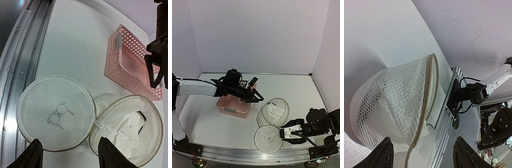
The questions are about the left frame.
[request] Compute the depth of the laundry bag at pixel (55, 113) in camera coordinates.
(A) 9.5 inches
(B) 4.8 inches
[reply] (A)
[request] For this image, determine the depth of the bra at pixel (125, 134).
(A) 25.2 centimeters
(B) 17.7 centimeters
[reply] (A)
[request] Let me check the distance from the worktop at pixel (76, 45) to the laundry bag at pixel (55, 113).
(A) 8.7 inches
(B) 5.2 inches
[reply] (A)
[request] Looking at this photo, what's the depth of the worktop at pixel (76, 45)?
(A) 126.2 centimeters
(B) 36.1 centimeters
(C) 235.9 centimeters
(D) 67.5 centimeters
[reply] (B)
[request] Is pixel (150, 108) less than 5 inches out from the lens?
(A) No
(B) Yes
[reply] (A)
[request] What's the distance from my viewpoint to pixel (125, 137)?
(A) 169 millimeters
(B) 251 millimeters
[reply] (B)
